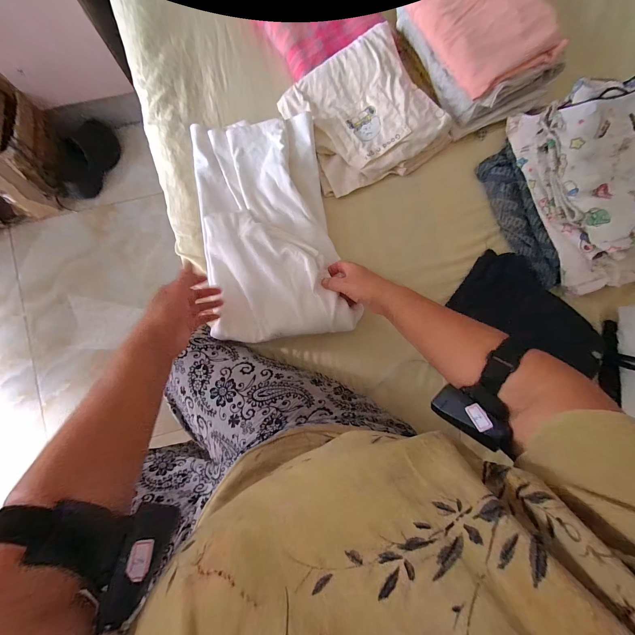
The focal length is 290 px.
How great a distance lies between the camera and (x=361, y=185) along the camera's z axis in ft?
1.793

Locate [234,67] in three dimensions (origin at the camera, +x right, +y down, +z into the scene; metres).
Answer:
(-0.166, -0.500, 0.572)

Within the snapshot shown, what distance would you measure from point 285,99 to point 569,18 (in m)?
0.611

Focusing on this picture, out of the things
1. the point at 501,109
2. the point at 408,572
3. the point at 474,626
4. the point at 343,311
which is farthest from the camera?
the point at 501,109

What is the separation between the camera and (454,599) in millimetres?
132

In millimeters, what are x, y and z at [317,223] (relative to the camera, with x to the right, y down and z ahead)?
(0, -166, 507)

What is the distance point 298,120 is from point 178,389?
0.495 meters

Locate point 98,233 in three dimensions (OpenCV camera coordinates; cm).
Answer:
(-74.7, -28.7, 97.8)

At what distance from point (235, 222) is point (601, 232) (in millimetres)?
592

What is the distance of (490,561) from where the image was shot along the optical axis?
0.455 feet

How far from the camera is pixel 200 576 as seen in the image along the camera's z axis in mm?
176

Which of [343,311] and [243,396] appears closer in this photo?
[243,396]

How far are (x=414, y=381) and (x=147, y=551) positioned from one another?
15.91 inches

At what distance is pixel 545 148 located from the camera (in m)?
0.488

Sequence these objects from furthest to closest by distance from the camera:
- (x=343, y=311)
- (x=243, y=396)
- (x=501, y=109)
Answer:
(x=501, y=109) → (x=343, y=311) → (x=243, y=396)

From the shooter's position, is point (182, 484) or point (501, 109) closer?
point (182, 484)

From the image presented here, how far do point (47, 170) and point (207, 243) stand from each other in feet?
2.737

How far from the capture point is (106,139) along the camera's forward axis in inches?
38.36

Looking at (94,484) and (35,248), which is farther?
(35,248)

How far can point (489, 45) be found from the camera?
461 mm

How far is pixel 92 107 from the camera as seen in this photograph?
0.920 m

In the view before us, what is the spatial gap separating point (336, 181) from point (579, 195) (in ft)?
1.325

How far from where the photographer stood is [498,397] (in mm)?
286
